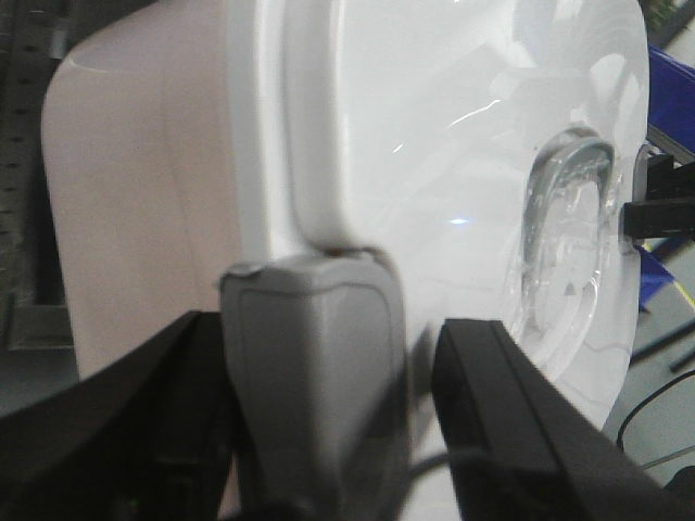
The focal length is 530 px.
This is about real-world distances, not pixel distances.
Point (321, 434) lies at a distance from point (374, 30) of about 3 in.
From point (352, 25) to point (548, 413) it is 3 in.
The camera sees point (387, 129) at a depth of 4 in.
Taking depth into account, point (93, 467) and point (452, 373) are 2 in apart.
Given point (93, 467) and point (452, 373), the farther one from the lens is point (452, 373).
